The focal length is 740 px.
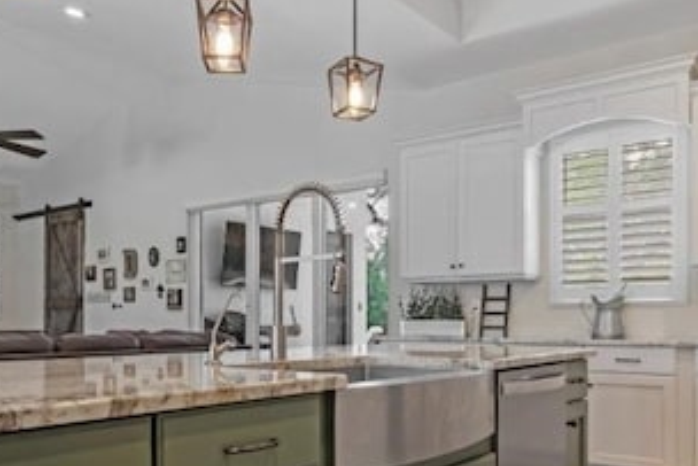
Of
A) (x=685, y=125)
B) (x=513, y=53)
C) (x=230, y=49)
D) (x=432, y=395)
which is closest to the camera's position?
(x=432, y=395)

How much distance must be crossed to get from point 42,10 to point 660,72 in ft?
14.6

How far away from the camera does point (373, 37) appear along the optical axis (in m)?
5.32

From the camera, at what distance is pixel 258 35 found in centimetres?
547

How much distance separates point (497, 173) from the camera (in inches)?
216

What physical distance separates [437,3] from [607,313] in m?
2.37

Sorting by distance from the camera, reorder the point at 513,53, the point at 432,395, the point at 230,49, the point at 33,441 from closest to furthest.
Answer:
the point at 33,441, the point at 432,395, the point at 230,49, the point at 513,53

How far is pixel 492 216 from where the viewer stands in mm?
5466

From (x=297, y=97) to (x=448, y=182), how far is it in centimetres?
210

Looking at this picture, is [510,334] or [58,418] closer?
[58,418]

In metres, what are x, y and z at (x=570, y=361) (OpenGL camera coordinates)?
(0.88, -0.52, -2.97)

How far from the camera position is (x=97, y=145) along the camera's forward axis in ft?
29.7

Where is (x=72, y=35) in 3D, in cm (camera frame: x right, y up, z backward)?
(-232, 163, -634)

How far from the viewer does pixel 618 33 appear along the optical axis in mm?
5236

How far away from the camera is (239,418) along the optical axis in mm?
1455

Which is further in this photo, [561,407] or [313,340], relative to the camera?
[313,340]

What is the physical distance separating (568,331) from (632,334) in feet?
1.44

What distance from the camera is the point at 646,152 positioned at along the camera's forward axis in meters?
4.99

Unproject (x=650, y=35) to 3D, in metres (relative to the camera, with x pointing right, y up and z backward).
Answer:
(2.01, 1.30, -5.27)

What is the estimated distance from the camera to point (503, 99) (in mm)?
5890

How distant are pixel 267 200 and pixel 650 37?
371 centimetres

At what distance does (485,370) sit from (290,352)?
0.68 meters
